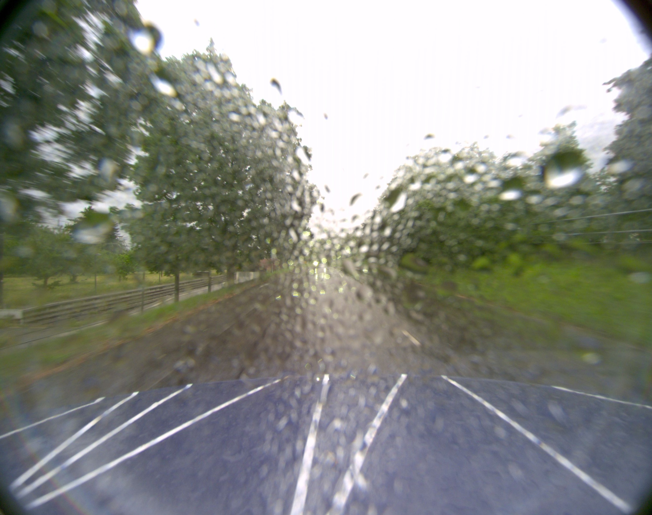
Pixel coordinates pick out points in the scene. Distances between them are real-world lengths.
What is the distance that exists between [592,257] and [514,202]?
11.8 ft

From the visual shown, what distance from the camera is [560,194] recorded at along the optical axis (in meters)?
17.7

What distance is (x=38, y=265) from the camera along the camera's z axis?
22.8 m

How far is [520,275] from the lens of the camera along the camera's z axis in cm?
837

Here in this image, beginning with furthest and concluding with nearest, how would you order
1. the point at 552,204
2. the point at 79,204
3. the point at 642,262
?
the point at 552,204 > the point at 642,262 > the point at 79,204

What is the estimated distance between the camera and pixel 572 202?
1836 centimetres

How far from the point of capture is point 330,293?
32.5 ft

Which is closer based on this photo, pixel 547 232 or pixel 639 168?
pixel 639 168

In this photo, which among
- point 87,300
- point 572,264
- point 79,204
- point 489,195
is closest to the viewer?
point 79,204

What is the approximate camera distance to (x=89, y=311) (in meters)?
19.9

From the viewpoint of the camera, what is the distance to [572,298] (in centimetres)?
590

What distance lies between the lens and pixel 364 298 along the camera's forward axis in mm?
8780

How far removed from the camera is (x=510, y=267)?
956 cm

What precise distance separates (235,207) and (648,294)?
11.7 m

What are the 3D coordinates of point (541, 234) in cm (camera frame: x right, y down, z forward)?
(1621, -190, 1730)

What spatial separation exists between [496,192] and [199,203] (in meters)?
13.1

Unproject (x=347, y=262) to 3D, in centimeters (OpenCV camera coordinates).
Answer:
(414, 43, 4842)

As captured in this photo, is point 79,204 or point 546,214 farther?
point 546,214

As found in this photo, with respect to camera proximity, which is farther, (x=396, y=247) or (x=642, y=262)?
(x=396, y=247)

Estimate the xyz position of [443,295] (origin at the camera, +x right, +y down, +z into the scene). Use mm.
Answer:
(4975, 1507, 9812)

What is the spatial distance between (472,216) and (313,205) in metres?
7.70

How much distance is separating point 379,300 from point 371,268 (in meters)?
16.7

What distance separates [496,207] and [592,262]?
3.73 m
